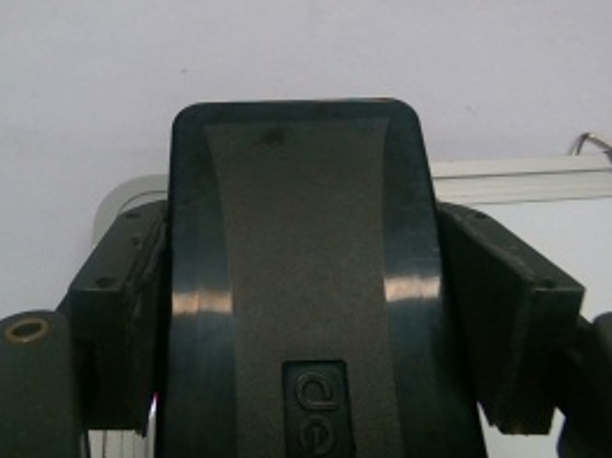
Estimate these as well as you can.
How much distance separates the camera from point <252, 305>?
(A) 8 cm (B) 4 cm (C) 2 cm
(A)
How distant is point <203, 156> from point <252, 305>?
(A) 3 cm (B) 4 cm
(A)
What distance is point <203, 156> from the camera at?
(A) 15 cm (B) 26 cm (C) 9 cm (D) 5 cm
(C)
